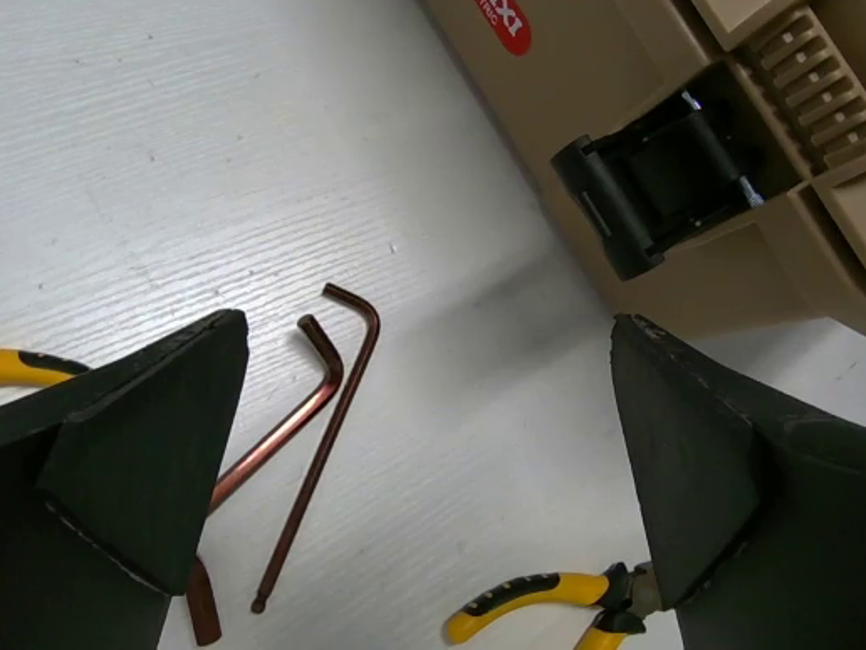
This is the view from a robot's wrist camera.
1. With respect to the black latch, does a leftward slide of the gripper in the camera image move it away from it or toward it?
away from it
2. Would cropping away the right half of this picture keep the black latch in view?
no
